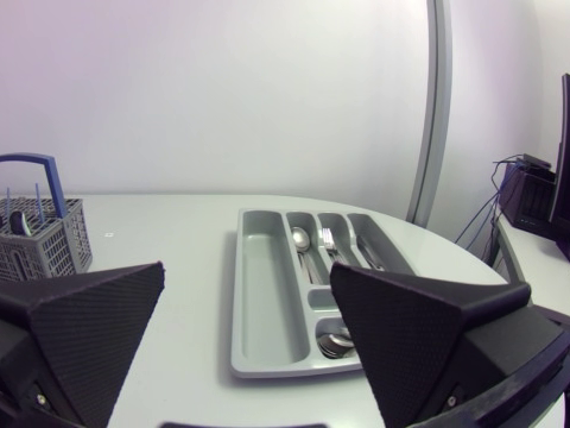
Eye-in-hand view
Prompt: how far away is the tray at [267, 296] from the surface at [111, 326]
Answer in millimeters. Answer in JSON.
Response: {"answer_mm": 341}

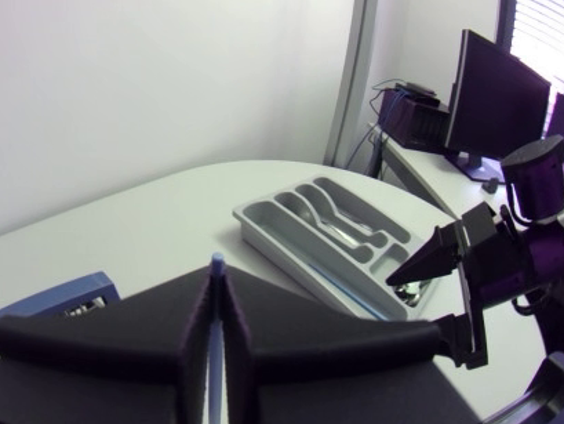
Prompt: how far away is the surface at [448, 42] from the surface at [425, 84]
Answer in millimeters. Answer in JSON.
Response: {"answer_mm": 342}

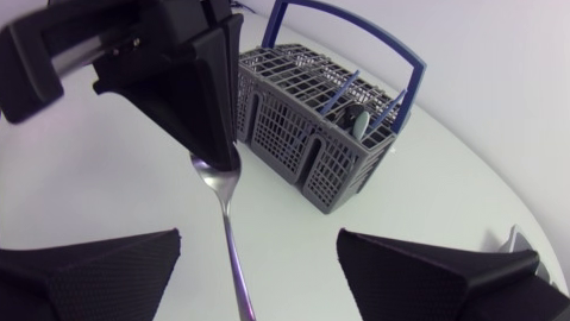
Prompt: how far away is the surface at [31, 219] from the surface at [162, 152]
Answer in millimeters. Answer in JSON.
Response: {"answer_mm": 212}

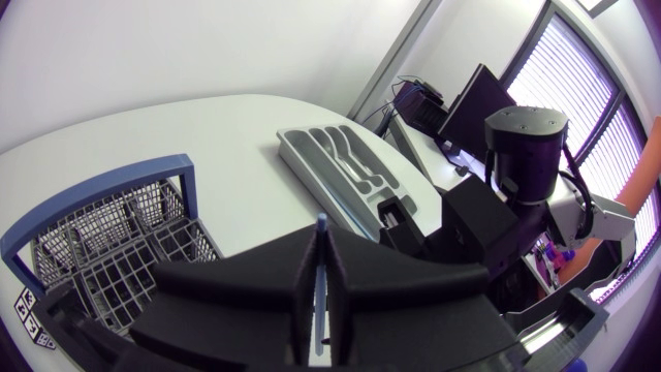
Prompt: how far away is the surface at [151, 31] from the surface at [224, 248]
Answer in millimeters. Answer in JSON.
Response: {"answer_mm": 483}

